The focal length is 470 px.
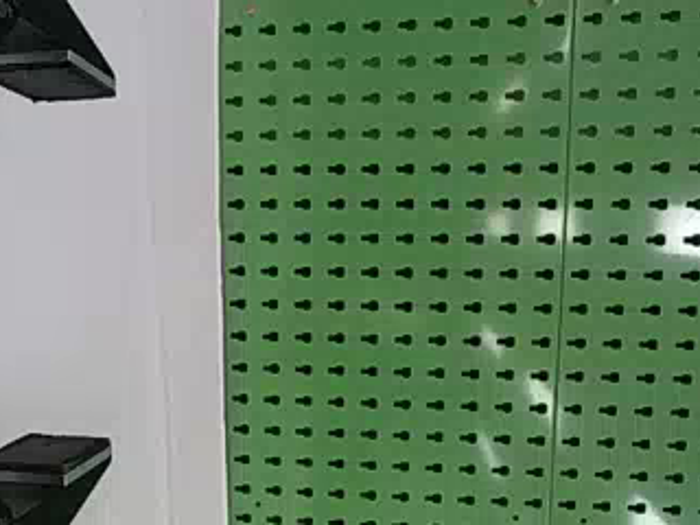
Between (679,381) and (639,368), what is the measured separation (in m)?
0.06

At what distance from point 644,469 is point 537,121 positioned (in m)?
0.53

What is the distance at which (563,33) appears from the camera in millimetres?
648

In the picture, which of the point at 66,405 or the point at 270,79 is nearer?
the point at 66,405

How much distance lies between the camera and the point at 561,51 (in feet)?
2.13

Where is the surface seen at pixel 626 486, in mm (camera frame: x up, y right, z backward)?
(-331, 407, -698)

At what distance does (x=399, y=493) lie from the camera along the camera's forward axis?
72.3 cm

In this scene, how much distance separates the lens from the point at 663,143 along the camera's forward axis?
0.65 metres

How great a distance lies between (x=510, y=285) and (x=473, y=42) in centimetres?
34.3

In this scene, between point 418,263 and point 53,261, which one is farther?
point 418,263

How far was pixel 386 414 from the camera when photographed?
0.71 meters

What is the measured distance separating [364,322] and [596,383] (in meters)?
0.35

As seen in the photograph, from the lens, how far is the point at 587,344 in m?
0.68

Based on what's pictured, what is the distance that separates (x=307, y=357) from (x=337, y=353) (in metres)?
0.05

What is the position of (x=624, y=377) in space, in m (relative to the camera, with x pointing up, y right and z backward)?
(-0.166, 0.394, -0.684)

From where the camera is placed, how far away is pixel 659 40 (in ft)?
2.10

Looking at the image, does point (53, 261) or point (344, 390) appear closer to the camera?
point (53, 261)

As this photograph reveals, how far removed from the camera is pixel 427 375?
0.70 metres

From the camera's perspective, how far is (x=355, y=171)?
0.68m

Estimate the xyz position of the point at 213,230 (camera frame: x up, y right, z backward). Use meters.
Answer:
(0.046, -0.201, -0.690)

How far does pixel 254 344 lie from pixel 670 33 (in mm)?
721
